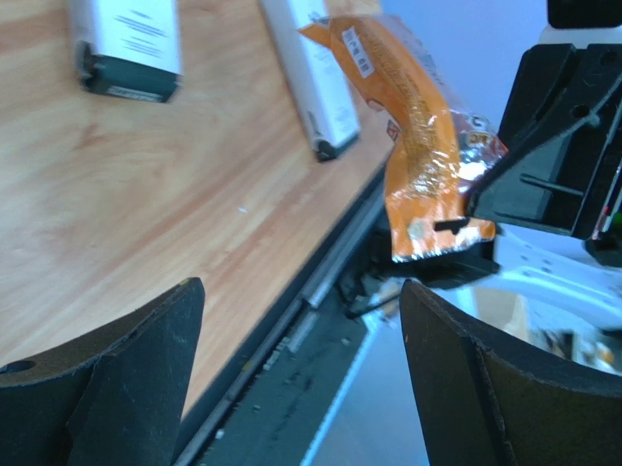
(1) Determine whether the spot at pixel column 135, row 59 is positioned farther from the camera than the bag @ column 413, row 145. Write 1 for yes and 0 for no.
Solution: 1
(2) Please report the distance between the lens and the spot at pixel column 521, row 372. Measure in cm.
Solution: Roughly 7.1 cm.
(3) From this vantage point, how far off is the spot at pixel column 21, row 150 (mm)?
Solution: Roughly 230 mm.
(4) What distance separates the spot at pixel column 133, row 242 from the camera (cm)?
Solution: Roughly 28.4 cm.
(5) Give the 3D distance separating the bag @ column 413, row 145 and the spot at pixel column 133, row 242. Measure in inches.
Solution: Roughly 7.7 in.
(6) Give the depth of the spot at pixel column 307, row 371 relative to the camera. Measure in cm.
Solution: Roughly 43.4 cm.
